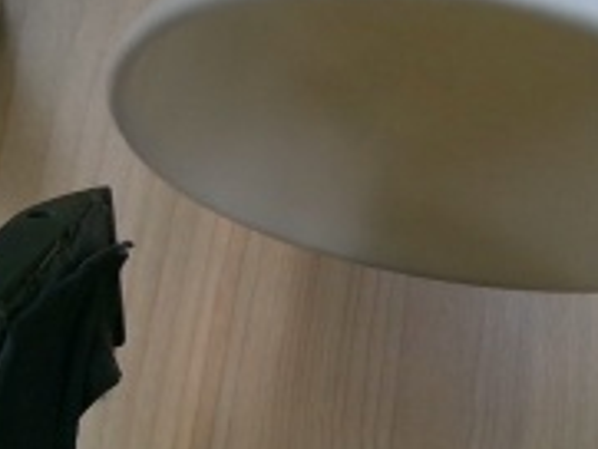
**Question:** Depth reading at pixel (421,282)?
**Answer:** 19.5 cm.

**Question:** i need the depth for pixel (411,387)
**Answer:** 18.6 cm.

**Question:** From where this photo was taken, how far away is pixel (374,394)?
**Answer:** 18.4 cm.

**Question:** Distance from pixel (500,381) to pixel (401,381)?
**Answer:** 2.8 cm.

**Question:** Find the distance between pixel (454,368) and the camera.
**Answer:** 18.9 cm.

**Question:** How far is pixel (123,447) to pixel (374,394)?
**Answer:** 6.3 cm.

